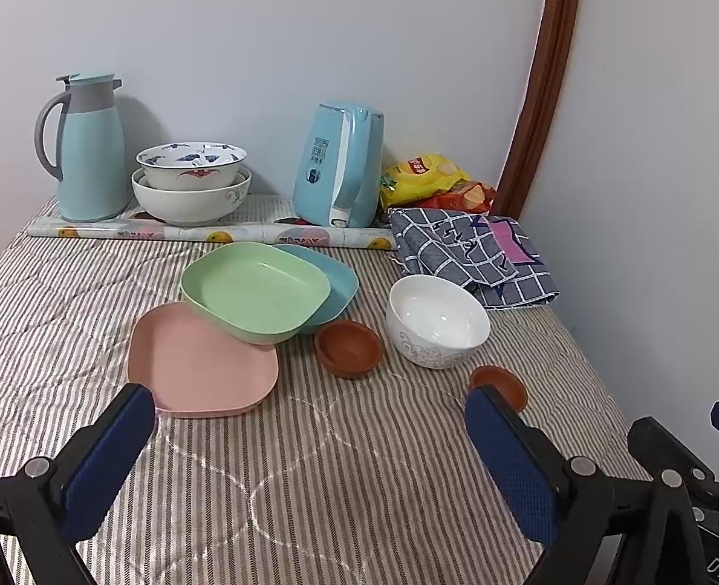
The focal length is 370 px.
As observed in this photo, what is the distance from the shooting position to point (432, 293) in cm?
45.6

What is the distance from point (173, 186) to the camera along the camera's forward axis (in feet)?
1.53

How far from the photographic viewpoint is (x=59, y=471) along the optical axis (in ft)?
0.18

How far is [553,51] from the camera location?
602mm

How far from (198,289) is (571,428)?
0.47m

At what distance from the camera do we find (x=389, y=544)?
0.25m

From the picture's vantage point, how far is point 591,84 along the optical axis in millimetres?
555

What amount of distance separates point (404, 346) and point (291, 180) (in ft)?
1.47

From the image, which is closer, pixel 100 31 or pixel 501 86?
pixel 100 31

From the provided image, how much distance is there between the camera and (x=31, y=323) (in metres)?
0.30

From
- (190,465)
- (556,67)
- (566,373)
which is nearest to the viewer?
(190,465)

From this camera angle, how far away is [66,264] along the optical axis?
0.40m

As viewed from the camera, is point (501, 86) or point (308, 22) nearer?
point (308, 22)

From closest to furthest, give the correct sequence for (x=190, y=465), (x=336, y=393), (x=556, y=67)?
1. (x=190, y=465)
2. (x=336, y=393)
3. (x=556, y=67)

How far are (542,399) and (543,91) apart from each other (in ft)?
2.11

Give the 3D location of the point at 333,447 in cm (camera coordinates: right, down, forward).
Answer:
(-2.0, 13.7, 30.9)

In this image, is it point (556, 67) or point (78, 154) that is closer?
point (78, 154)

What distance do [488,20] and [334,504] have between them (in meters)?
0.84

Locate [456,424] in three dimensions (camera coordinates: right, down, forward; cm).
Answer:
(10.2, 13.5, 35.8)

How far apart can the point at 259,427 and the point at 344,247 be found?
1.087ft

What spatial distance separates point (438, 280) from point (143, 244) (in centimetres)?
41.4

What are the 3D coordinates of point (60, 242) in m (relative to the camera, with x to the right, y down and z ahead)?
(-0.446, -0.073, 0.422)

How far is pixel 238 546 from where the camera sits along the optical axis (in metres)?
0.22
